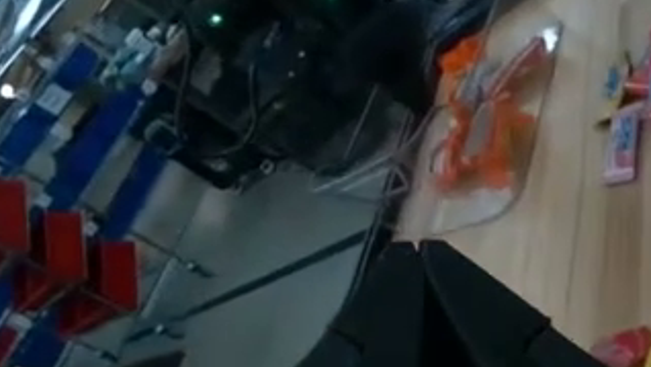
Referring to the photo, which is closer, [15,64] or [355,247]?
[355,247]

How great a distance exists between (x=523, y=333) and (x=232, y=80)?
4058 mm

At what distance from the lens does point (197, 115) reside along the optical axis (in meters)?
4.113

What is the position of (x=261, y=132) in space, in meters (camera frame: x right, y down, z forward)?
(-0.322, -0.261, 3.357)

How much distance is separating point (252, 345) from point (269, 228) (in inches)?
34.37

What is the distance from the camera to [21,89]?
502.8 cm

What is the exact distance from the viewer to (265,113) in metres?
3.226

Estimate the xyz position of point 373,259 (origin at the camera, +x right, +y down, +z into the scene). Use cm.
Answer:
(4.6, 7.1, 63.1)

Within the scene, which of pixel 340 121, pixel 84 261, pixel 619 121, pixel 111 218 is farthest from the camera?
pixel 111 218

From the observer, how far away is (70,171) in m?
4.573

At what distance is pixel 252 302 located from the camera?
329.5 centimetres

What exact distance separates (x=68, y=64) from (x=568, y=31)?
187.29 inches

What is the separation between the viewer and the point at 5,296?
4.153 meters

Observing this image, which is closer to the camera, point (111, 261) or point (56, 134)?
point (111, 261)

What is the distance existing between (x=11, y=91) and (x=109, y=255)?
1.986 m

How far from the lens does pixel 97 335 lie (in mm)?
4533

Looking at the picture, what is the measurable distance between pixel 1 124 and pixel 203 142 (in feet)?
5.345

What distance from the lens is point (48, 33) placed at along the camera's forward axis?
16.725ft

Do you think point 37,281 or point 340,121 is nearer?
point 340,121

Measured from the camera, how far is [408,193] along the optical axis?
667 millimetres

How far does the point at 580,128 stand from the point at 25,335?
4508mm

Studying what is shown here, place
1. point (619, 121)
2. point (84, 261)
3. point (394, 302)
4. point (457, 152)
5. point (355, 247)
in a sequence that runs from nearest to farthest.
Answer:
point (394, 302)
point (619, 121)
point (457, 152)
point (355, 247)
point (84, 261)

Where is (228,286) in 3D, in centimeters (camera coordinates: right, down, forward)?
(-53.6, 56.5, 372.7)
